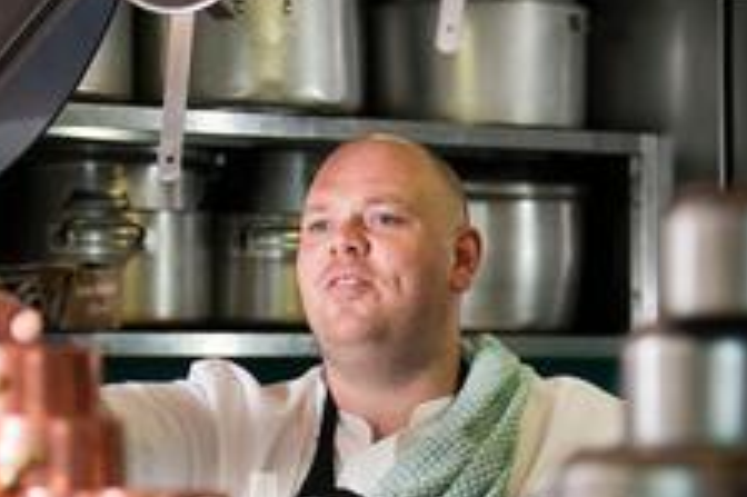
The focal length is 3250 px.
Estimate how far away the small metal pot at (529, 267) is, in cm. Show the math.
Endpoints: (522, 182), (522, 333)
Physical span: about 22.3 cm
Span in pixels = 333 - 182 = 151 px
Distance from the camera = focal length * physical span / span in pixels = 3250 * 22.3 / 151 = 480.0 cm
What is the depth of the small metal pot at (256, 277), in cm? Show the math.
Endpoints: (260, 214), (260, 326)
Physical span: about 16.0 cm
Span in pixels = 326 - 214 = 112 px
Distance from the camera = focal length * physical span / span in pixels = 3250 * 16.0 / 112 = 464.3 cm
